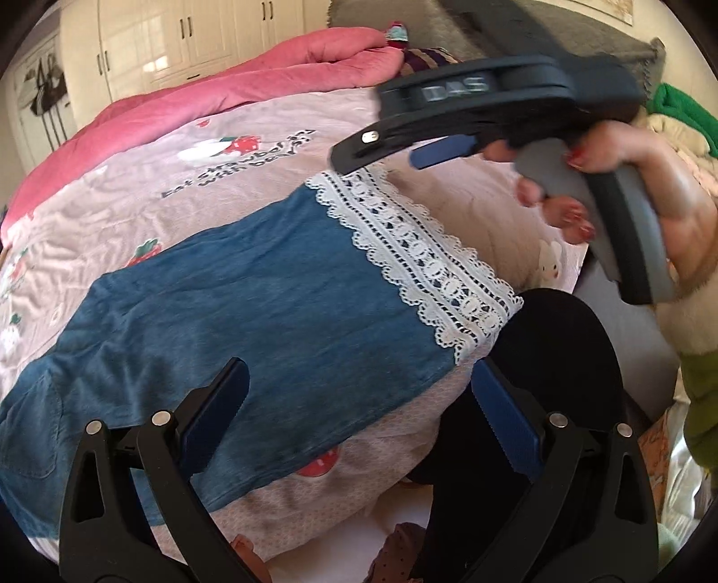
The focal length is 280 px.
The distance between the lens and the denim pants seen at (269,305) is 7 inches.
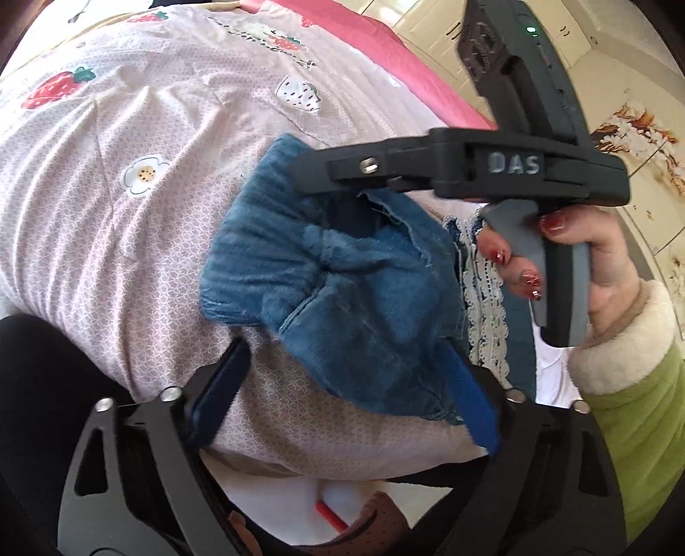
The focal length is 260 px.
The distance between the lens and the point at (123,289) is 4 inches.
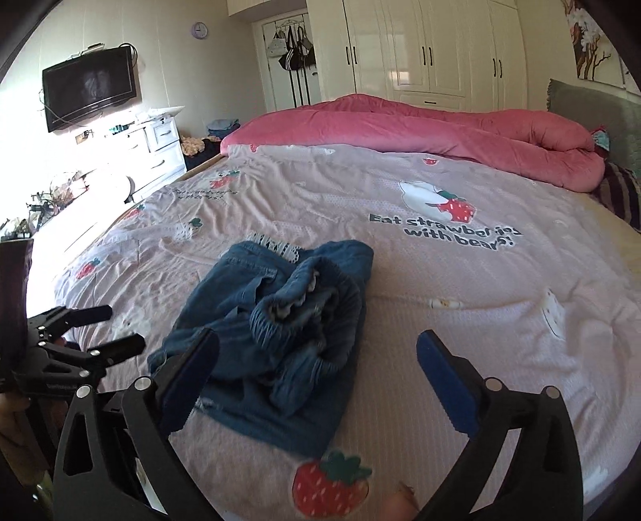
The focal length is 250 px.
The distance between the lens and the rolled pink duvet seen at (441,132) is 23 inches.
